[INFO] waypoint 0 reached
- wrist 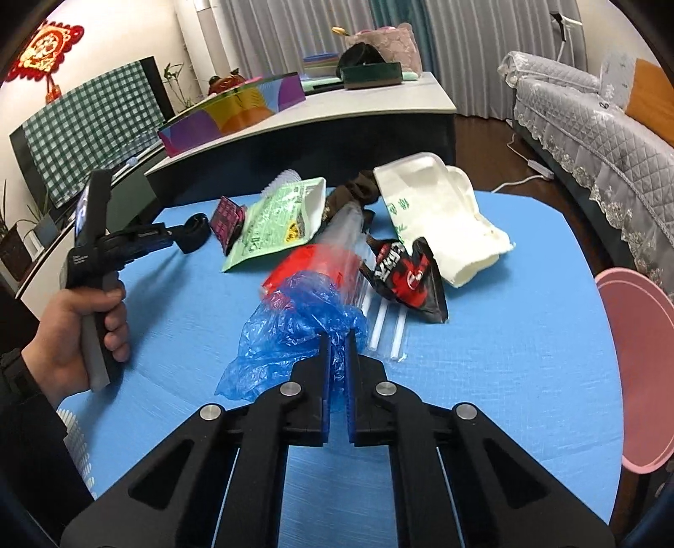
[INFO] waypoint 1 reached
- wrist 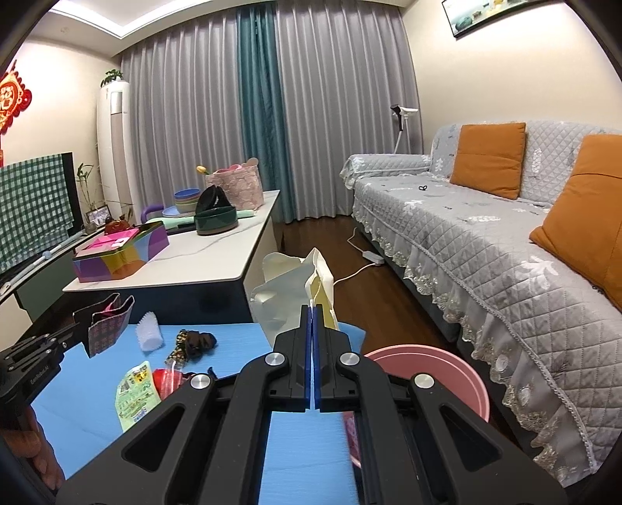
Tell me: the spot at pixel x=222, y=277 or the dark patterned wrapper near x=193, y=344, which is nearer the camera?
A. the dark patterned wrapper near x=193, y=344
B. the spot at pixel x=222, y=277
A
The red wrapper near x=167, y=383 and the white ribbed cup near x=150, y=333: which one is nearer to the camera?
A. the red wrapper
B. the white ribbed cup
A
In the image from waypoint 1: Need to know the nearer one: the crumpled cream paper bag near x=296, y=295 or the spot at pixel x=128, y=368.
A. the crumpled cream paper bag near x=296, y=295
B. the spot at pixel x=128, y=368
A
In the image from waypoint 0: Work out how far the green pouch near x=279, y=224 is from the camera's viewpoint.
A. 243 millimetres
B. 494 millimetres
A
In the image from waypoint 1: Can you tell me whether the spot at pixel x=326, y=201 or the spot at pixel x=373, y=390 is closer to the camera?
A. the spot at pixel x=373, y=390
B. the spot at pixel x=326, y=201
A
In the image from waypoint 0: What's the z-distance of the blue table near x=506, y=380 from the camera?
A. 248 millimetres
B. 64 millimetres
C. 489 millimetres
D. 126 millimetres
D
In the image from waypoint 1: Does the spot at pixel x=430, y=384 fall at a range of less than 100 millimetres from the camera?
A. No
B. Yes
B
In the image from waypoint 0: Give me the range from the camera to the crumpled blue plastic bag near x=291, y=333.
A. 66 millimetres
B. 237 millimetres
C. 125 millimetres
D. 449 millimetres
C
